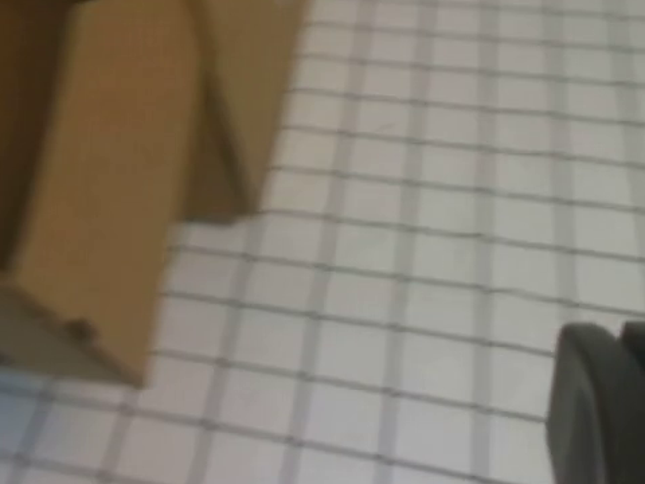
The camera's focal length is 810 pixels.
Question: How far does the camera sit from pixel 499,296? Report lengths in inches.
Answer: 18.7 inches.

Question: At what distance from the camera does pixel 300,239 appear? Report lengths in inches.
Answer: 20.1 inches.

Question: I'd like the distance from the camera to pixel 238,210. Report lengths in inches.
Answer: 19.5 inches.

Question: Estimate how far from the lens pixel 303,409 is. Report lengths in inches.
Answer: 17.4 inches.

Question: Tell me the distance between the camera and pixel 590,194. Report lengths in inches.
Answer: 20.2 inches.

Question: Distance of pixel 237,191 relative to pixel 499,296? Report lengths in inches.
Answer: 6.5 inches.

Question: Determine the distance from pixel 238,210 to pixel 300,239. Report lengths in inches.
Answer: 1.7 inches.

Question: Give me the depth of pixel 237,191. Report lengths in inches.
Answer: 18.8 inches.

